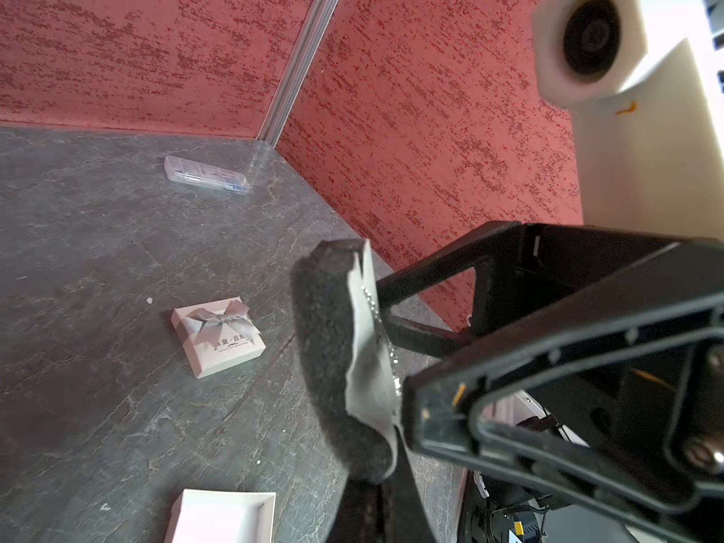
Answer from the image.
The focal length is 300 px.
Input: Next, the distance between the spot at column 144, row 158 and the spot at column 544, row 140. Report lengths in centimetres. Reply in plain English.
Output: A string stretched from the spot at column 144, row 158 to the spot at column 544, row 140 would measure 67.9 centimetres.
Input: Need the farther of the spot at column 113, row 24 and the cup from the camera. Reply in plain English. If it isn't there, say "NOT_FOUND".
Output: NOT_FOUND
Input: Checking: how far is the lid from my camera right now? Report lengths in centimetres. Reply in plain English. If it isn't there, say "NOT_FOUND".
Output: From the viewpoint of this photo, the lid is 34.3 centimetres away.
